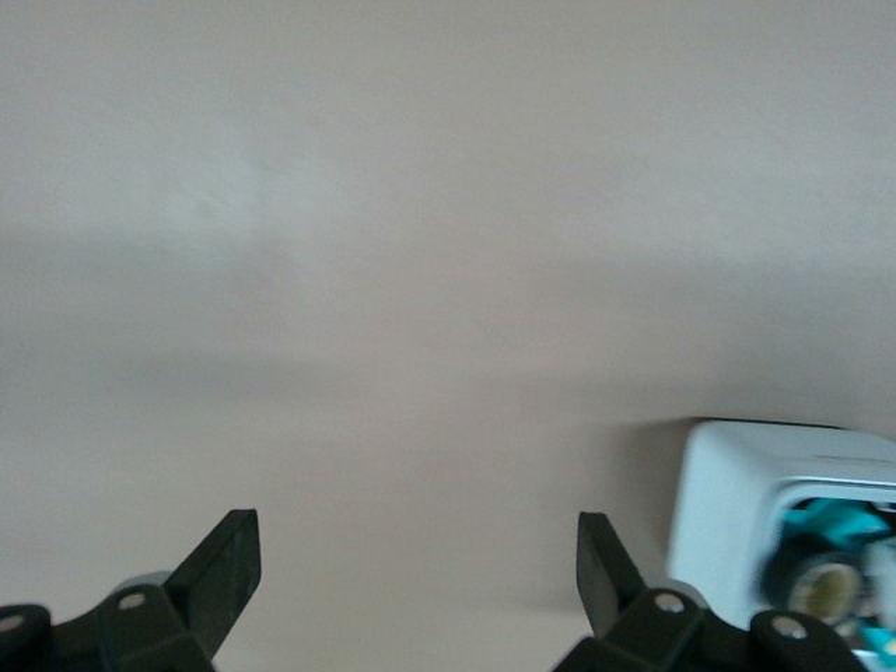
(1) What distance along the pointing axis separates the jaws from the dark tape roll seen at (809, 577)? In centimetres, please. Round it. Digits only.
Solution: 12
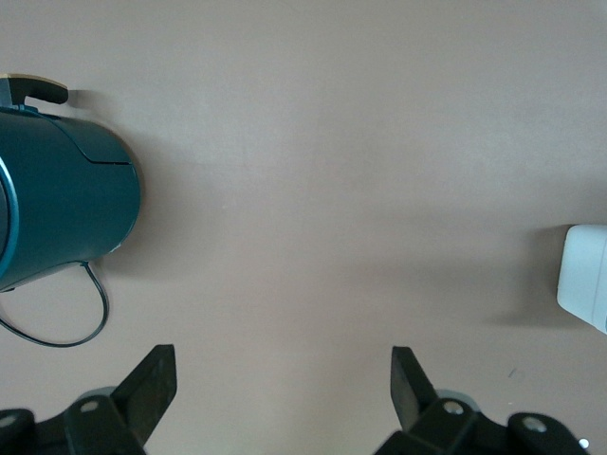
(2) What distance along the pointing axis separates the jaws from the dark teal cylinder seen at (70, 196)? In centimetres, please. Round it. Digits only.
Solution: 28
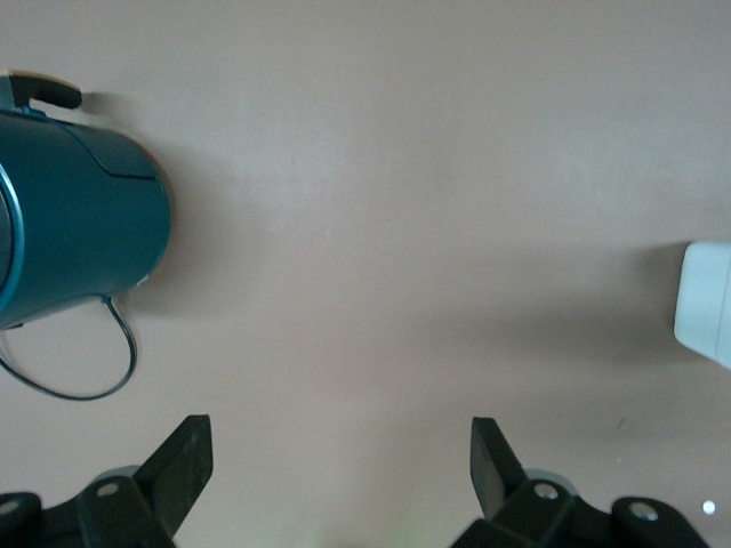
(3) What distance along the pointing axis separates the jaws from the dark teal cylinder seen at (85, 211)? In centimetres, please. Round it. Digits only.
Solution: 29
